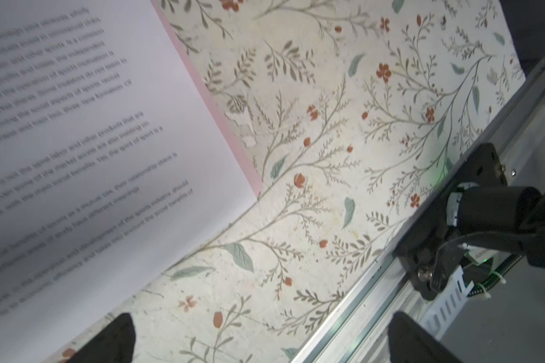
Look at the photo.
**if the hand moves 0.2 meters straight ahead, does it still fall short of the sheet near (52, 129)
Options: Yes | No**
No

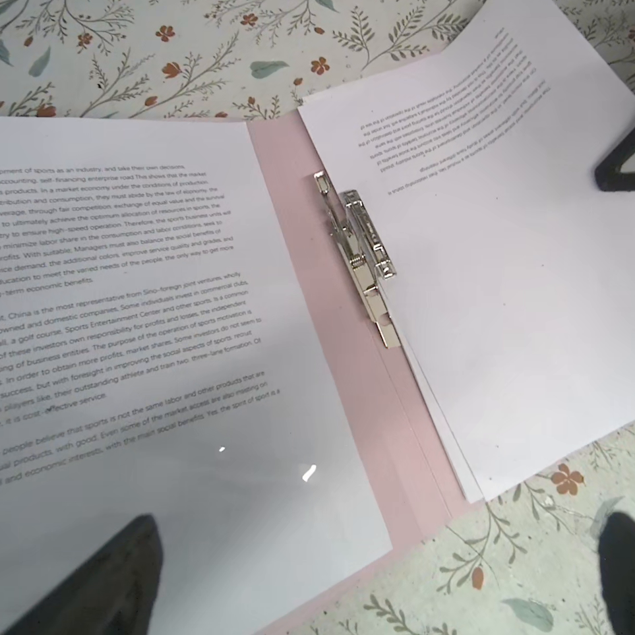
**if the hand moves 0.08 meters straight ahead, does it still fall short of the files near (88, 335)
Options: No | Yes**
Yes

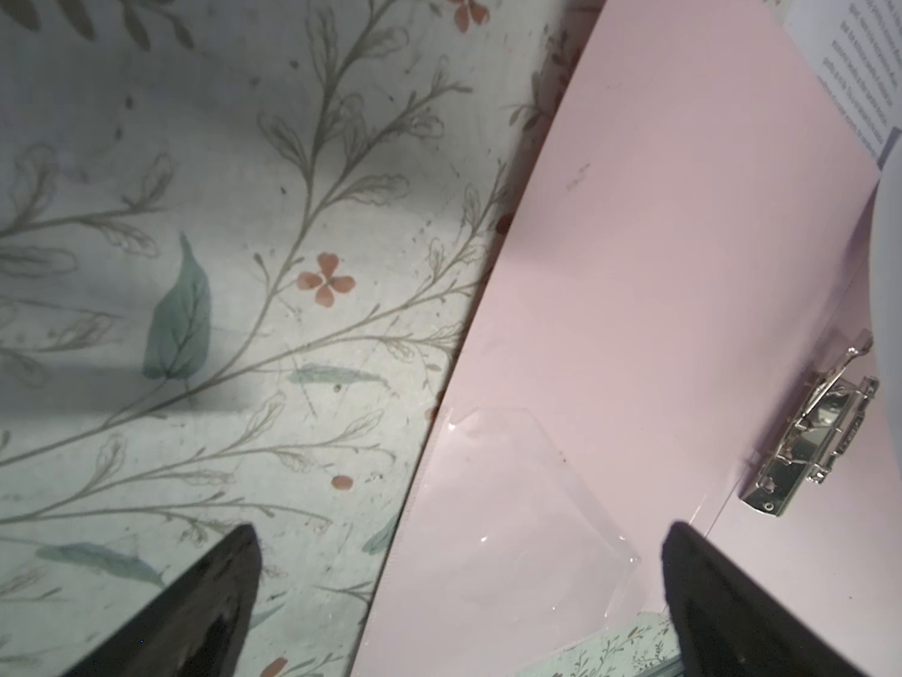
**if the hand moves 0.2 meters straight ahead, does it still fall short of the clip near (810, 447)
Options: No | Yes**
No

